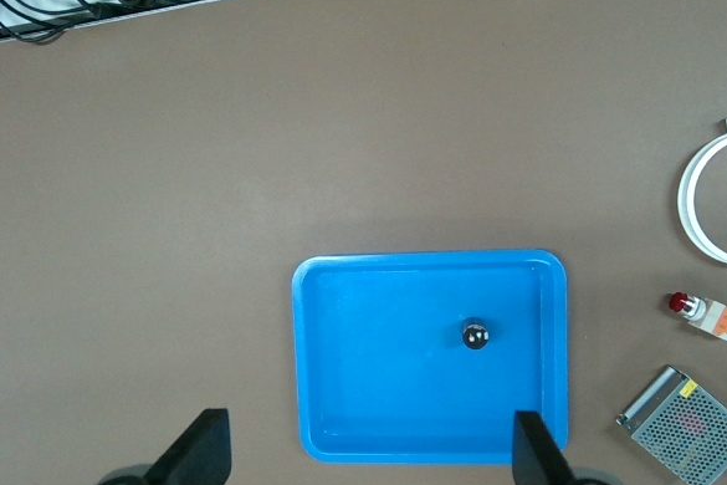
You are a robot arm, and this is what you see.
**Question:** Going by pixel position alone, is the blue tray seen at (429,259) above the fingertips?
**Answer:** yes

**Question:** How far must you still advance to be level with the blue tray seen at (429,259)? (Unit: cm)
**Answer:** 43.4 centimeters

